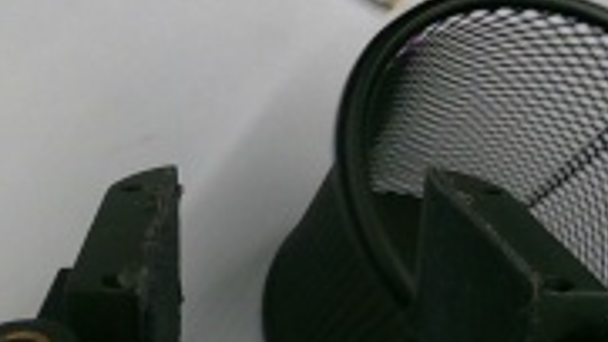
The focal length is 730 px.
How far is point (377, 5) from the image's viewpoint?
28.7 cm

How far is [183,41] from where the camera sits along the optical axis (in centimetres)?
25.9

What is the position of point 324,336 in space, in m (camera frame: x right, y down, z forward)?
(0.004, 0.041, 0.179)

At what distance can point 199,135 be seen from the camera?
242 millimetres

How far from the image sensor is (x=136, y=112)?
0.241 meters

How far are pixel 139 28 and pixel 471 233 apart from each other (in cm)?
19.6

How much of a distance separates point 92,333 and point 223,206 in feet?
0.528

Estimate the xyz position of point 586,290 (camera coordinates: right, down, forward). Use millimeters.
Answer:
(28, 12, 74)

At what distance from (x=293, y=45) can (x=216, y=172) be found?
6.2 cm

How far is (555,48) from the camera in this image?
17.9cm

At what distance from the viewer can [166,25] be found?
10.26 inches

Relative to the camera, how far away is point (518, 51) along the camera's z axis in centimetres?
18.2

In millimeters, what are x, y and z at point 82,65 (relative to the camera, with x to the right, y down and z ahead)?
(-77, -37, 245)

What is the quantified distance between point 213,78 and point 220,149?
0.093ft

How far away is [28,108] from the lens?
9.17 inches

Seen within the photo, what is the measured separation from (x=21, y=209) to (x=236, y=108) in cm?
7.9

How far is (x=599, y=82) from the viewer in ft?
0.589
